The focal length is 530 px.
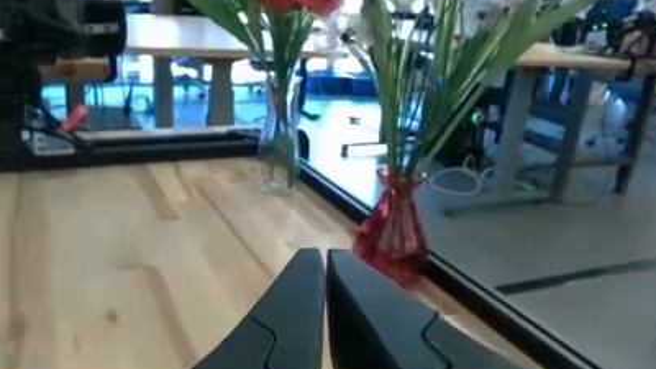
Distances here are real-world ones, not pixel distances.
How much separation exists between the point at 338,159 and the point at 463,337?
3.570m

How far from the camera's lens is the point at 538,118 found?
3231mm

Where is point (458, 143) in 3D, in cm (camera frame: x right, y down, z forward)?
(86.4, -27.6, 365.8)

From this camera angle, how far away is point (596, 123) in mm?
3690

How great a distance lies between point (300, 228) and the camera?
0.580m

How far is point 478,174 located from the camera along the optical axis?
3.404 m

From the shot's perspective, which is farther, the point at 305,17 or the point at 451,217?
the point at 451,217

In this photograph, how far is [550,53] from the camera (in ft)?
9.254

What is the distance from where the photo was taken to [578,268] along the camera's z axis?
2.456 meters

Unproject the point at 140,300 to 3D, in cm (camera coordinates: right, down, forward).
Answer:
(-15.1, 9.4, 41.8)

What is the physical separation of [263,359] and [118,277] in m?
0.425

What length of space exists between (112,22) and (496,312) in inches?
19.27

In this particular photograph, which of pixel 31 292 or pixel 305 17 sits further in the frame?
pixel 305 17

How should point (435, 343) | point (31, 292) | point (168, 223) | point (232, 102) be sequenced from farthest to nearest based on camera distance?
point (232, 102), point (168, 223), point (31, 292), point (435, 343)

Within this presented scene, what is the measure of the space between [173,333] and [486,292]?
0.836 ft

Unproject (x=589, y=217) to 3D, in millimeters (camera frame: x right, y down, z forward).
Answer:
(1442, 181, 3070)

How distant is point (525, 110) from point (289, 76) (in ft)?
8.188

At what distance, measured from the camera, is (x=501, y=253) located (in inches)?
99.67

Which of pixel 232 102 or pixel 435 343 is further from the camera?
pixel 232 102

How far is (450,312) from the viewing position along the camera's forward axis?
0.446m

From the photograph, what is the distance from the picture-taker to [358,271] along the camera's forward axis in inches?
3.68

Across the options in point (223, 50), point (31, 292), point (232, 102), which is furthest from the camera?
point (232, 102)
